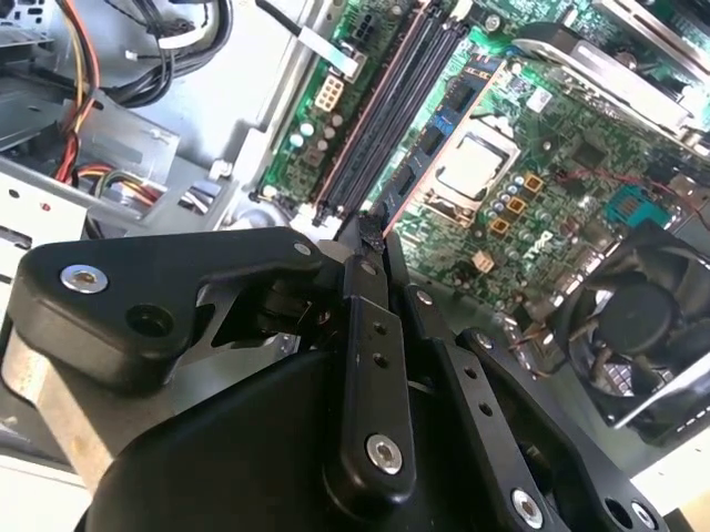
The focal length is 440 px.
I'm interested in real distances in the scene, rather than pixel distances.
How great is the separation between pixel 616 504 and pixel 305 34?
0.823 ft

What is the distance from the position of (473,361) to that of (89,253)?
0.259ft

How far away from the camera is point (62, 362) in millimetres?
66

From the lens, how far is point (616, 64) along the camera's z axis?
203mm

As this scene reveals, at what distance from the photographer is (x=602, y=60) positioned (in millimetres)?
202

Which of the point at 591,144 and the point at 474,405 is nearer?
the point at 474,405

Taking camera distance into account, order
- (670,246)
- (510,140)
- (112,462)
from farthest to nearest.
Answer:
1. (510,140)
2. (670,246)
3. (112,462)

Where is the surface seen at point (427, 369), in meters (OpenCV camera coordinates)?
(0.016, 0.023, 0.098)

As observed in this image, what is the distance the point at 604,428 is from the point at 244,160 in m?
0.280

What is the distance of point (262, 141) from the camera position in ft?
0.960

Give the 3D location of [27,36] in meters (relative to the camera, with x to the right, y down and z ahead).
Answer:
(-0.183, -0.128, 0.243)

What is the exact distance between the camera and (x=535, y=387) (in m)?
0.103

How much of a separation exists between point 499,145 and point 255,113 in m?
0.163

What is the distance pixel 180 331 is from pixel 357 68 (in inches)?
8.98

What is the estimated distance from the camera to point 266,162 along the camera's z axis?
303mm

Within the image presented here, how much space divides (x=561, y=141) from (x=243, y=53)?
0.215m

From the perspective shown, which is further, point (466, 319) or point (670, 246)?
point (466, 319)

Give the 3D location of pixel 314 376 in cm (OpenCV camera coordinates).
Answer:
(-0.7, 2.1, 8.1)

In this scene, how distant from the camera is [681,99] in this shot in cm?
27.3

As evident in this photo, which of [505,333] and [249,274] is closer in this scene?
[249,274]

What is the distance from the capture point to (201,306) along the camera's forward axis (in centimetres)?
8.7

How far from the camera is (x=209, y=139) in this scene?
0.302 metres

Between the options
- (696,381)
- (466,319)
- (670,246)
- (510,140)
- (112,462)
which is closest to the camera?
(112,462)
